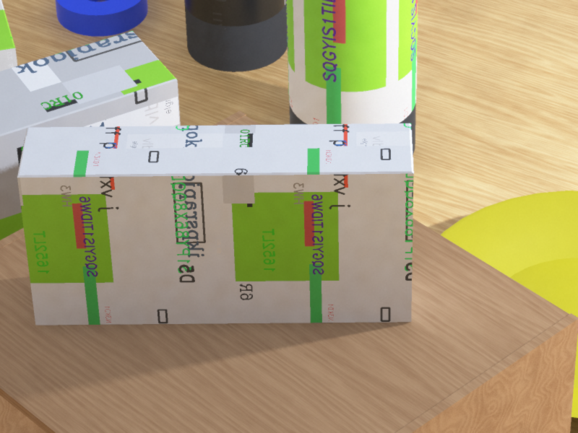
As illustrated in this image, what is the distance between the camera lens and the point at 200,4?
1578 mm

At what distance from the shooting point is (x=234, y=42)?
158.8 cm

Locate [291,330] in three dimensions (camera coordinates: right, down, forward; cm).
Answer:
(0.1, 5.6, 106.3)

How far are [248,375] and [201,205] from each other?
0.09 meters

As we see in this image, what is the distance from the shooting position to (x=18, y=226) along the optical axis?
4.104 feet

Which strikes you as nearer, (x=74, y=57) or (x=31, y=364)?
(x=31, y=364)

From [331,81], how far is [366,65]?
2.7cm

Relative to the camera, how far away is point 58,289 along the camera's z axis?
1055mm

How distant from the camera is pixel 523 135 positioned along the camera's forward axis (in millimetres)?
1532

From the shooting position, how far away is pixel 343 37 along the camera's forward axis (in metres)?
1.42

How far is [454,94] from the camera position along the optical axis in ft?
5.17

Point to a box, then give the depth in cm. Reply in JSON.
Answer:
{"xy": [219, 224], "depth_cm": 102.9}

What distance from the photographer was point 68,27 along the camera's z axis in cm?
165.2

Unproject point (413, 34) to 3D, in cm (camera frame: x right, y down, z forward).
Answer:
(8.3, -12.2, 145.2)

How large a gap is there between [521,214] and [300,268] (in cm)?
41.3

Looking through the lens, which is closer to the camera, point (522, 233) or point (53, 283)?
point (53, 283)

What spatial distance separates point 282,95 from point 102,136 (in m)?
0.55

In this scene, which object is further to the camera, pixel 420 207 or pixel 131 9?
pixel 131 9
